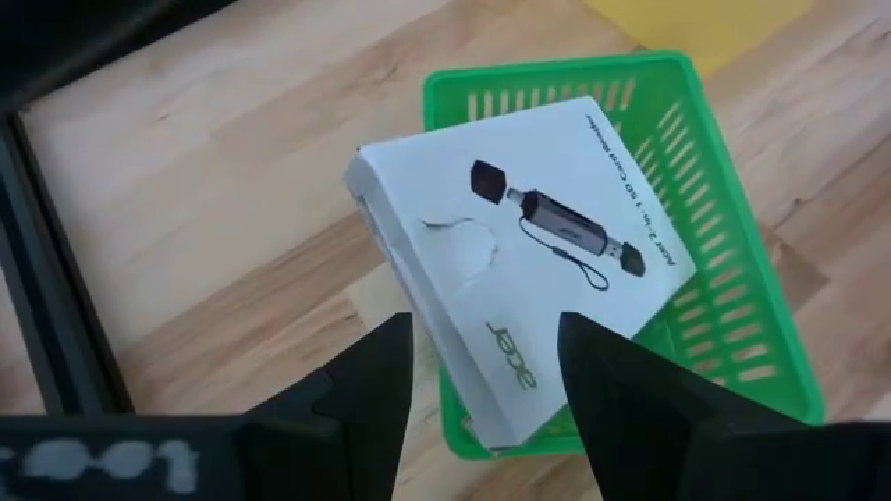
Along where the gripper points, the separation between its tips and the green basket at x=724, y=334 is 0.050 m.
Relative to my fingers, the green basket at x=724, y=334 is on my right.
